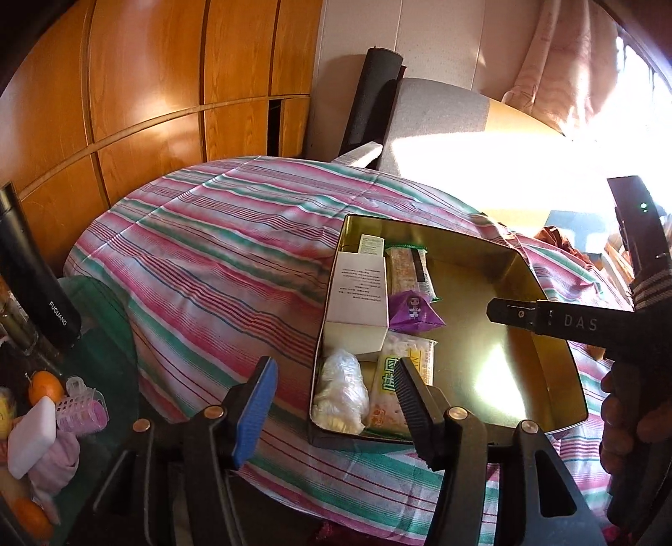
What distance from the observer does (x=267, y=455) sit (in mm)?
168

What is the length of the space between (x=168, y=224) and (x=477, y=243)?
50.1cm

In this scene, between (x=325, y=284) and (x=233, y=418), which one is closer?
(x=233, y=418)

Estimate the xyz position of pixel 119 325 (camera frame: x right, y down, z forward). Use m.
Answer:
(-0.261, 0.038, 0.231)

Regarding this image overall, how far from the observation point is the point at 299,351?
23.7cm

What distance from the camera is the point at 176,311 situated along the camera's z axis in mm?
249

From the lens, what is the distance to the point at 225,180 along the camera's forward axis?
1.679ft

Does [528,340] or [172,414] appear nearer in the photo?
[172,414]

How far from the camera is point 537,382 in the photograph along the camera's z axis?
0.22 m

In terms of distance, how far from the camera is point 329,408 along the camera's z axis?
0.16 meters

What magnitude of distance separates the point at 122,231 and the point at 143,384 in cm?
33.2

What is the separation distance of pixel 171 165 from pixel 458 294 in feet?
2.70

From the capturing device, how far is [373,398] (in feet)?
0.62

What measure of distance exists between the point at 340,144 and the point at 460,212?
0.96 metres

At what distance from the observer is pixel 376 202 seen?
0.47m

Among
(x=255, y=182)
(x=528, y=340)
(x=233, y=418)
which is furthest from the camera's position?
(x=255, y=182)

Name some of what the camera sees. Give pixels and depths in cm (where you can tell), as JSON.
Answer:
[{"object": "white bar", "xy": [32, 436]}, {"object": "gold metal tin", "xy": [538, 293], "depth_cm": 26.6}, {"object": "purple packet", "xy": [414, 313], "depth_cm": 23.5}, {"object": "clear plastic bag", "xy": [340, 391]}, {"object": "black flask", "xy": [37, 286]}, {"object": "yellow-green snack pack", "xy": [384, 397], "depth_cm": 18.6}]

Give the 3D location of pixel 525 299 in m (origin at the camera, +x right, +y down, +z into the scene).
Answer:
(0.274, 0.008, 0.296)
